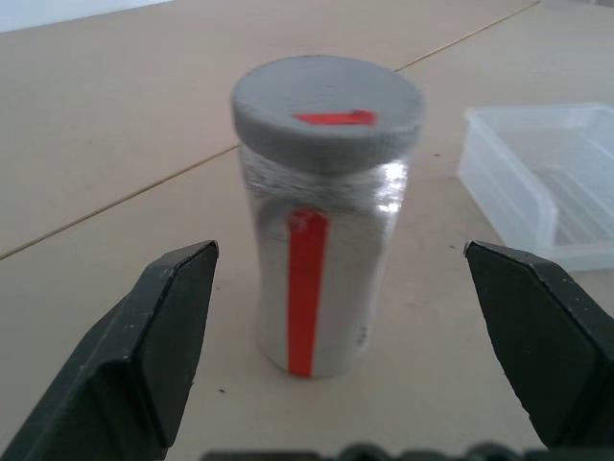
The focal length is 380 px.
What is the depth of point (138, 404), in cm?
6.2
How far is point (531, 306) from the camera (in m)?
0.075
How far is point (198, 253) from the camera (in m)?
0.093
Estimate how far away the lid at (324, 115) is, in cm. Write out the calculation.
Real size ≈ 4.6 cm
Edge pixels: (234, 115), (422, 115)
Size in pixels = 422 - 234 = 188 px
Depth = focal length × real size / size in pixels = 380 × 4.6 / 188 = 9.3 cm
